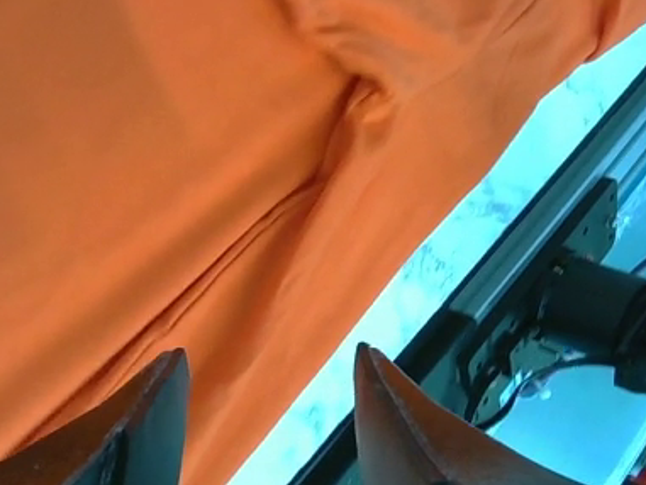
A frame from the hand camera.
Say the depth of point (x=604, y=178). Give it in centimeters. 50.9 cm
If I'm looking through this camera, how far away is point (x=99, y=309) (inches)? 8.5 in
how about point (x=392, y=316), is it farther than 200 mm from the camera yes
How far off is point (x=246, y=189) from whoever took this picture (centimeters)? 24.8 cm
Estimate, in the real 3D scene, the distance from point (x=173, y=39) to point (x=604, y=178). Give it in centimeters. 39.4 cm
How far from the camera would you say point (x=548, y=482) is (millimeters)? 79 mm
